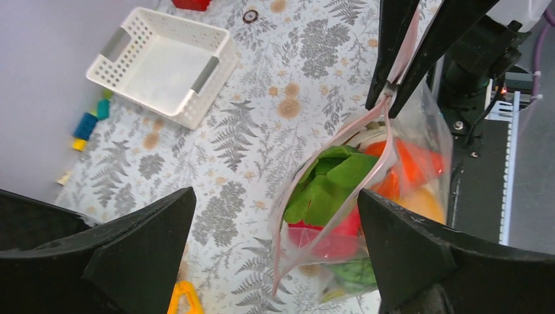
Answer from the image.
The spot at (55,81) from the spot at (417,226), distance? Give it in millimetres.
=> 761 millimetres
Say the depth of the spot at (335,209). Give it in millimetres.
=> 155 millimetres
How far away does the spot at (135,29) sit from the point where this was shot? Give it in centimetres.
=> 67.5 centimetres
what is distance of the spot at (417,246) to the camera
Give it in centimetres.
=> 8.7 centimetres
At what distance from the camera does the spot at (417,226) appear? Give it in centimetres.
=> 9.4 centimetres
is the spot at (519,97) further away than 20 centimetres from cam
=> yes
